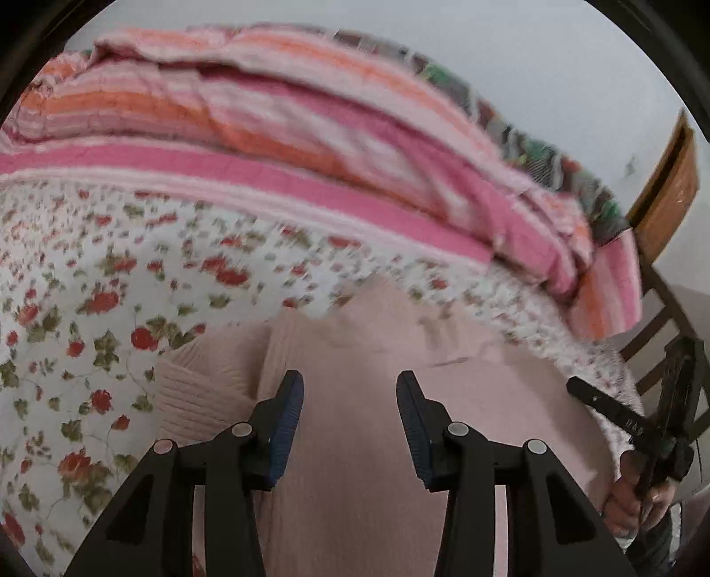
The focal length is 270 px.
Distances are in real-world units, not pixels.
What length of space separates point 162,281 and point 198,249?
48 millimetres

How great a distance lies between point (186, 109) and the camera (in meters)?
0.222

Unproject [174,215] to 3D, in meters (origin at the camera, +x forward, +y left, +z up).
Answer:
(0.210, 0.169, 0.089)

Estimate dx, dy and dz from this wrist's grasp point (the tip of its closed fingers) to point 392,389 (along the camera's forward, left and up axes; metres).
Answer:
(0.037, -0.027, -0.017)

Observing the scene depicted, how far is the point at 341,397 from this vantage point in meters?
0.148

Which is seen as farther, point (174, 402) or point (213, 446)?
point (174, 402)

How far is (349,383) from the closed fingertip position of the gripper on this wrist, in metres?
0.029

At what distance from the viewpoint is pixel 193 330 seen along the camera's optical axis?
0.496 ft

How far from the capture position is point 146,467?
0.052 m

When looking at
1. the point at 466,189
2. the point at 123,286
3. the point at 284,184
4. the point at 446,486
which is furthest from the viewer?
the point at 466,189

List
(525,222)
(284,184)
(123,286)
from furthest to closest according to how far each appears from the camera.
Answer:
(525,222) → (284,184) → (123,286)

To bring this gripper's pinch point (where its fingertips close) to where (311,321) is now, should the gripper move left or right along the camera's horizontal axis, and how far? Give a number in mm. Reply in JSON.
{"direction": "left", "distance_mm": 26}

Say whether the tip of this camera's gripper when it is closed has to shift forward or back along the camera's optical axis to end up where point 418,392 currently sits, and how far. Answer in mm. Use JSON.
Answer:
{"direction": "back", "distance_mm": 30}

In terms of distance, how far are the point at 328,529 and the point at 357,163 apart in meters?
0.366

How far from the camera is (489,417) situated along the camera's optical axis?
18.4 centimetres

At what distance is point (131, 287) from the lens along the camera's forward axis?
0.145 m

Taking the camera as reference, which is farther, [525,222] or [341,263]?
[525,222]

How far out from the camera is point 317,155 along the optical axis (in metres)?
0.305

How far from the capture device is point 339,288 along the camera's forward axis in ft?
0.798

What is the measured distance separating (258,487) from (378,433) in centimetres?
8.9

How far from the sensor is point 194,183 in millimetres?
245

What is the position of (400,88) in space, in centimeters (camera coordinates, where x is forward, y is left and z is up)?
(27.3, -6.7, 29.5)

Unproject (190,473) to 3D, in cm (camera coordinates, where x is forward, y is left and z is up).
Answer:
(6.0, 4.8, -5.0)

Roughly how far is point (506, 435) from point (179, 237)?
0.317 metres

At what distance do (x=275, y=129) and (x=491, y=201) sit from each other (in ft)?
1.067

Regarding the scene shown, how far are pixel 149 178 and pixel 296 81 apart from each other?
0.205 m

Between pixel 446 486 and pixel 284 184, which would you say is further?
pixel 284 184
